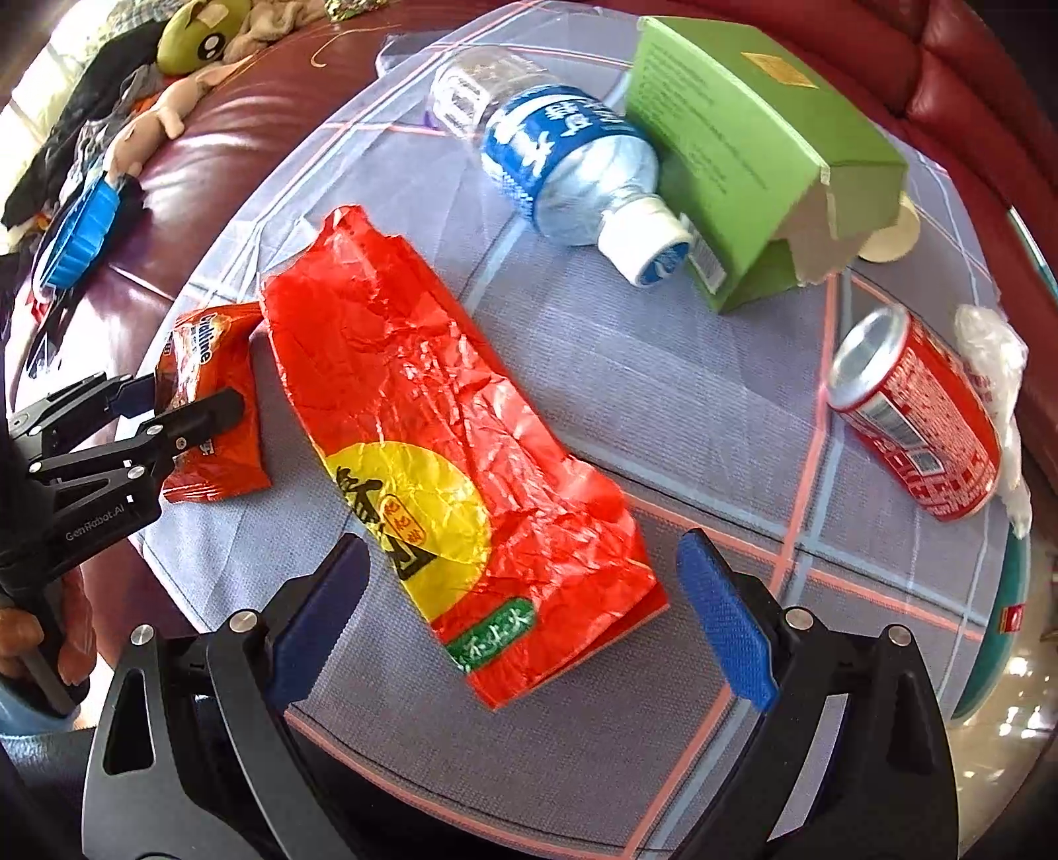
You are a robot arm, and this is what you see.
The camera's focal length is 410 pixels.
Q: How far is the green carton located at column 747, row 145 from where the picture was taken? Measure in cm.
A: I'd estimate 9.0 cm.
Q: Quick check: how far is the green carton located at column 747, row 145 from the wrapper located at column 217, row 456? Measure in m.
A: Best guess: 0.231 m.
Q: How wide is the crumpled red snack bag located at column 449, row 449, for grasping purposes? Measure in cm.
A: 7.8 cm or so.
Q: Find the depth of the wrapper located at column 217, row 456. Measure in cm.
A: It's 13.9 cm away.
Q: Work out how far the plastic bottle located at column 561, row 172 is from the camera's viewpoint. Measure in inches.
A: I'd say 4.9 in.
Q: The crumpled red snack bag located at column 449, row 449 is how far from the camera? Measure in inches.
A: Maybe 5.9 in.
